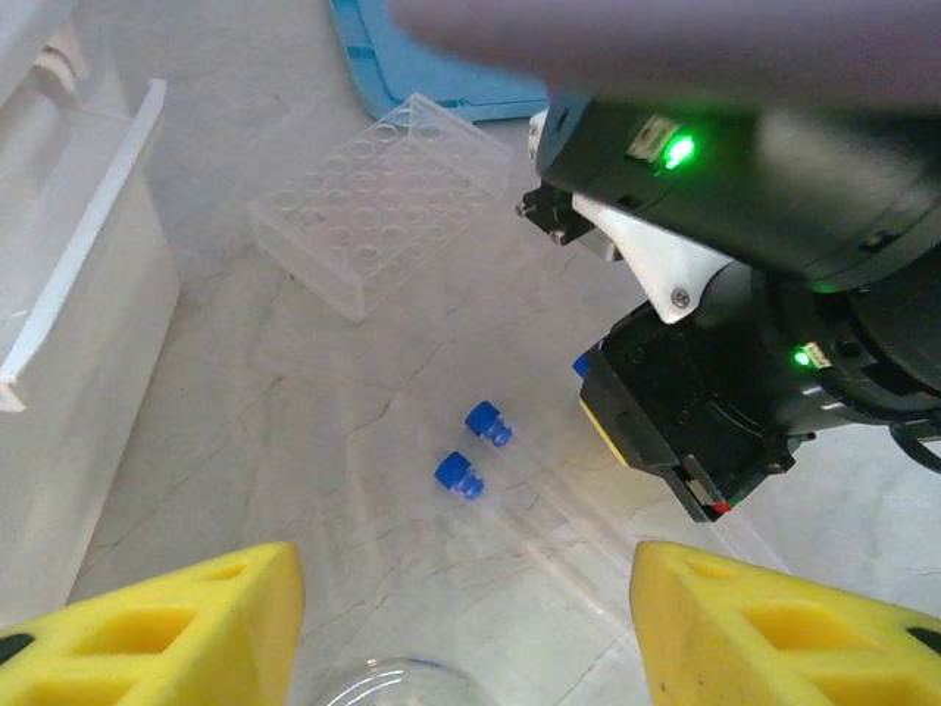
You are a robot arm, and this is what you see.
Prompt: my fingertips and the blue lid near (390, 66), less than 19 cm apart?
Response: No

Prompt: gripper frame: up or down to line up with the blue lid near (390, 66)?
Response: Up

